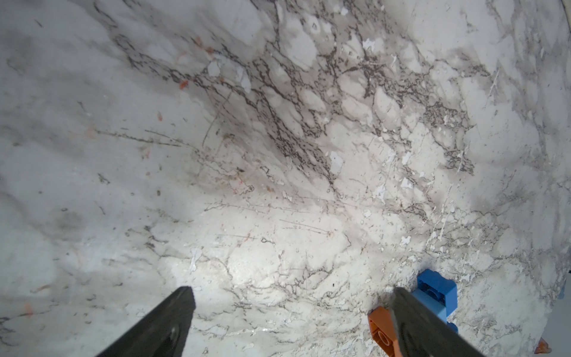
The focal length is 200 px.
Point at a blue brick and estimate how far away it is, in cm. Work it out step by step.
Pixel: (441, 289)
Edges: (431, 297), (449, 279)
Apparent size = sqrt((449 - 431)**2 + (297 - 279)**2) = 25 px
Real size ~ 2.8 cm
Distance from the camera = focal length * real size / apparent size = 200 * 2.8 / 25 = 22.4 cm
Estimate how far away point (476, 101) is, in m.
0.226
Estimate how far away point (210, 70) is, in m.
0.119
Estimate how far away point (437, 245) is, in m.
0.243
